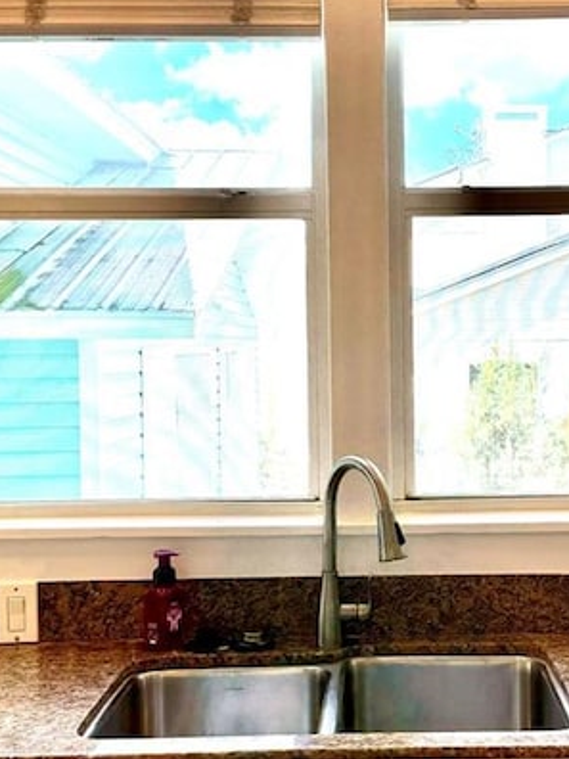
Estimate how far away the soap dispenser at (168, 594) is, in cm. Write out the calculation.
Endpoints: (165, 549), (165, 650)
True span ≈ 18.7 cm
Span in pixels = 650 − 549 = 101 px
Focal length ≈ 1080 px
Distance = focal length × true span ÷ span in pixels = 1080 × 18.7 ÷ 101 = 200.0 cm
